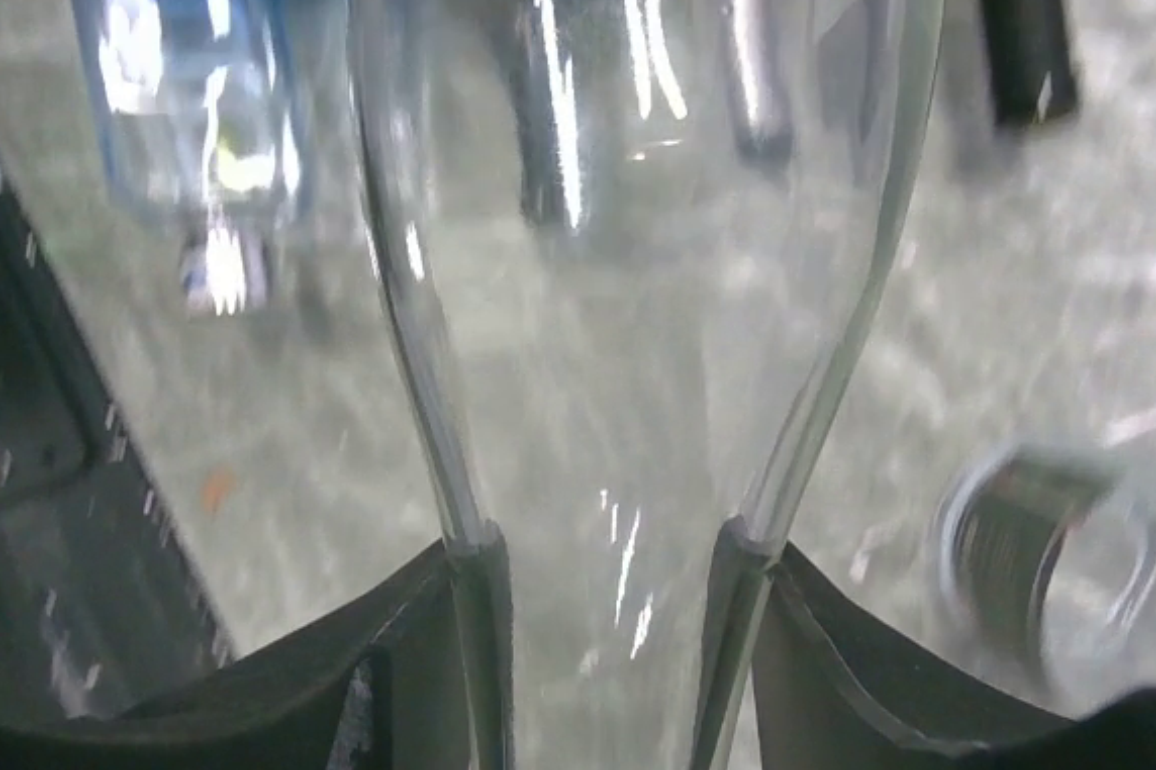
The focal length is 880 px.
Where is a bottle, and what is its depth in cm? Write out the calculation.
Location: (180, 33)
Edges: (102, 142), (297, 108)
Size in the image = sqrt((297 - 102)**2 + (142 - 108)**2) = 198 px
Physical size ~ 6.4 cm
Distance from the camera = focal length * physical size / size in the image = 880 * 6.4 / 198 = 28.4 cm
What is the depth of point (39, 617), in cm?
36.6
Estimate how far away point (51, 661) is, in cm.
36.7
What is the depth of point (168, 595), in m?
0.367
